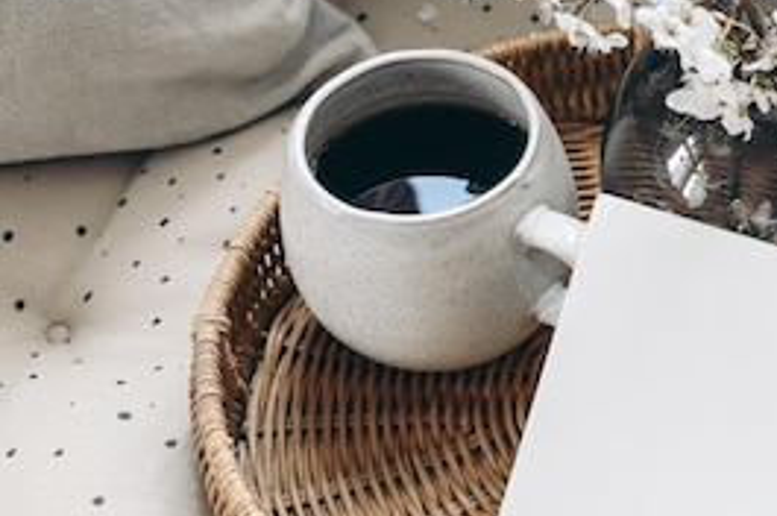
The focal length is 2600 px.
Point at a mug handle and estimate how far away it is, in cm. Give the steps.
Position in the image: (549, 244)
Endpoints: (546, 206), (552, 323)
Apparent size = √((552 - 546)² + (323 - 206)²) = 117 px
Actual size ≈ 4.6 cm
Depth = focal length · actual size / apparent size = 2600 · 4.6 / 117 = 102.2 cm
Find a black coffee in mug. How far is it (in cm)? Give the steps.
Position in the image: (420, 159)
Endpoints: (315, 174), (526, 142)
Apparent size = √((526 - 315)² + (174 - 142)²) = 213 px
Actual size ≈ 8.8 cm
Depth = focal length · actual size / apparent size = 2600 · 8.8 / 213 = 107.4 cm
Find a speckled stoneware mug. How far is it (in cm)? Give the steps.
Position in the image: (429, 209)
Endpoints: (394, 54), (464, 367)
Apparent size = √((464 - 394)² + (367 - 54)²) = 321 px
Actual size ≈ 12.9 cm
Depth = focal length · actual size / apparent size = 2600 · 12.9 / 321 = 104.5 cm
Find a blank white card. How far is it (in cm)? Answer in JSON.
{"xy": [684, 450], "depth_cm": 101.6}
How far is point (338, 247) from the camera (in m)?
1.020
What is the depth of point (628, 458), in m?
1.018
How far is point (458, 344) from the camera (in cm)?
105.0
